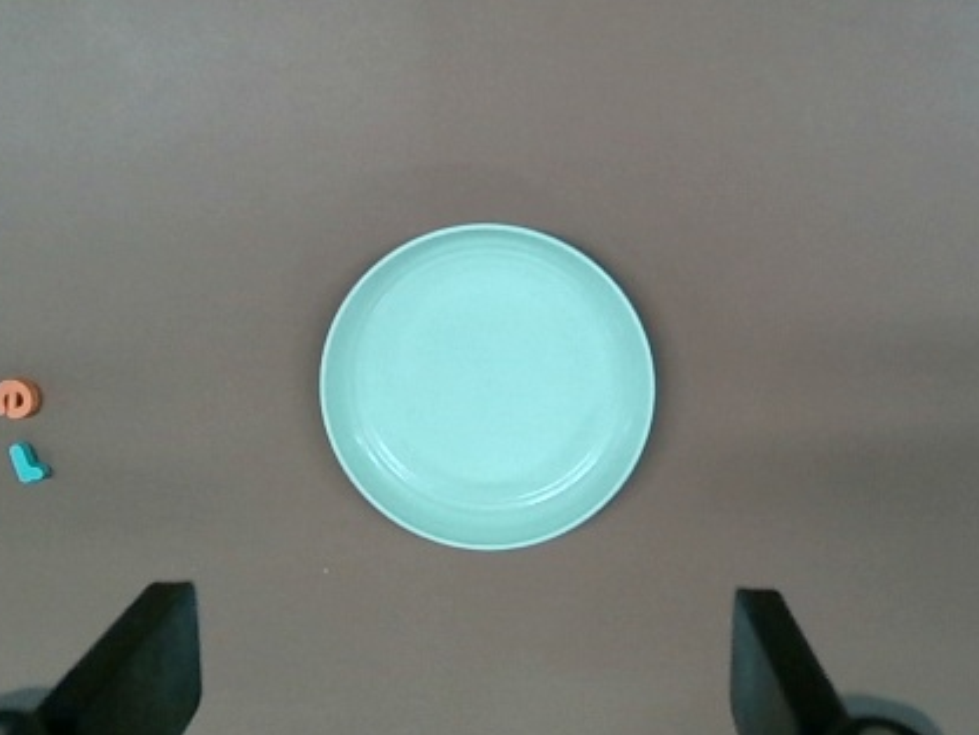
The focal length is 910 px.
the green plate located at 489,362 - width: 0.199 m
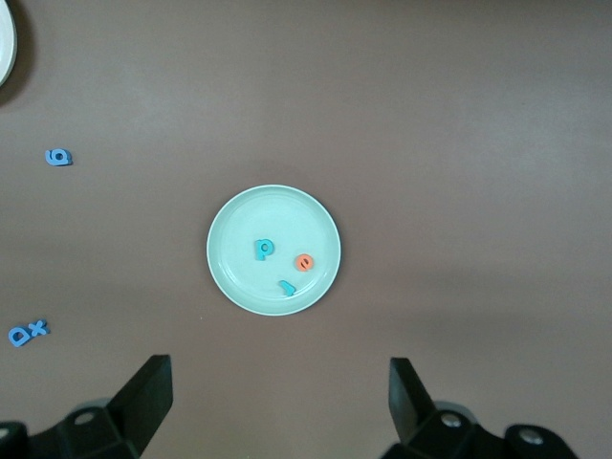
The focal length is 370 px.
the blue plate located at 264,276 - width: 0.198 m
